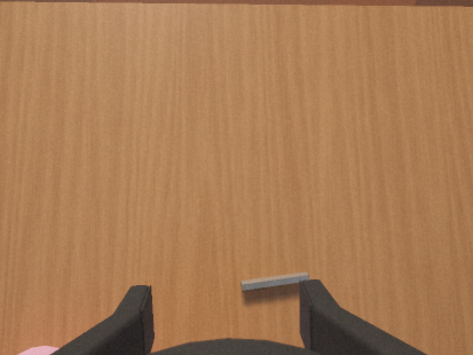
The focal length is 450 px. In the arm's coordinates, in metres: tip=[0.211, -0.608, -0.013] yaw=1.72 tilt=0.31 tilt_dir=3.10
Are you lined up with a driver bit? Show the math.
Driver bit: pixel (273, 282)
Spot straight below the gripper: (220, 294)
Error right in the image: about 0.024 m
Error up in the image: about 0.005 m
Image right, in the arm's axes = (cos(yaw), sin(yaw)) = (cos(1.72), sin(1.72)) = (-0.149, 0.989)
Image up, in the arm's axes = (-sin(yaw), cos(yaw)) = (-0.989, -0.149)
Move = error right * image right + error up * image up = 0.024 * (-0.149, 0.989) + 0.005 * (-0.989, -0.149) = (-0.009, 0.023) m
Goal = tip + move = (0.211, -0.608) + (-0.009, 0.023) = (0.202, -0.585) m
Length of the move = sqrt((-0.009)^2 + 0.023^2) = 0.025 m
Lined up (within 0.02 m)? 0.025 >= 0.02, so no
